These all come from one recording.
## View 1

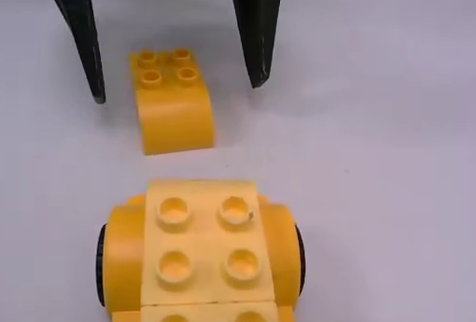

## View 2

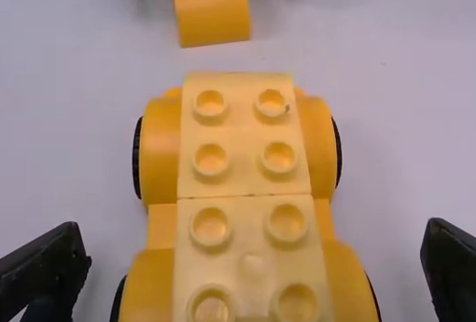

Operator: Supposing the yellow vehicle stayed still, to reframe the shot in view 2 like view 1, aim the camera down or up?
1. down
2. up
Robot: 2
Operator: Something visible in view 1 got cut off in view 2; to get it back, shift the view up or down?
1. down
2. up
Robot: 2
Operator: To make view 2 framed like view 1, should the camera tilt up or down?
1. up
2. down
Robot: 1
